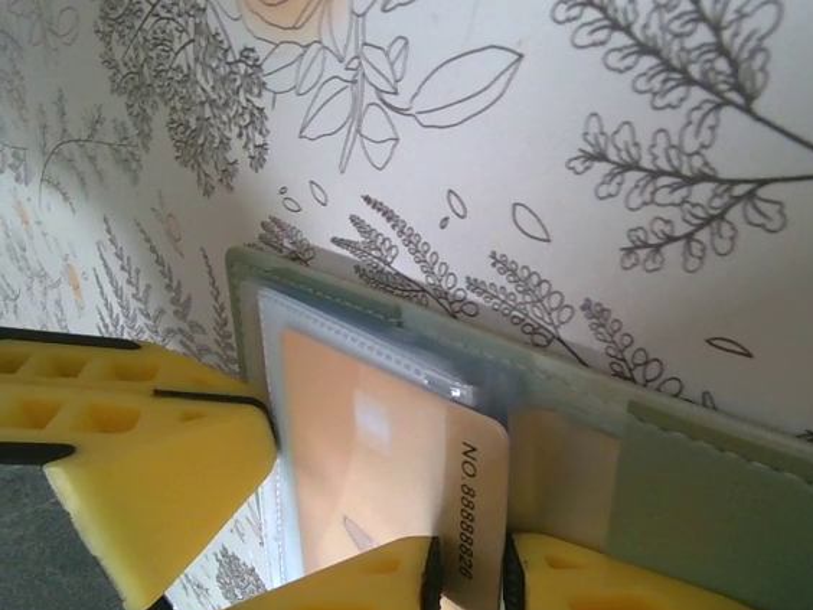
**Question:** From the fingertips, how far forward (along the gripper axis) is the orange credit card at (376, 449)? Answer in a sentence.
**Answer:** Counting only the direction the gripper points, the orange credit card at (376, 449) is ahead of the jaw tips by 0.017 m.

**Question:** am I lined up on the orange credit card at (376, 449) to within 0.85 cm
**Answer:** no

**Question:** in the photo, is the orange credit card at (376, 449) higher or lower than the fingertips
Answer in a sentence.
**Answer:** The orange credit card at (376, 449) is higher in the photo.

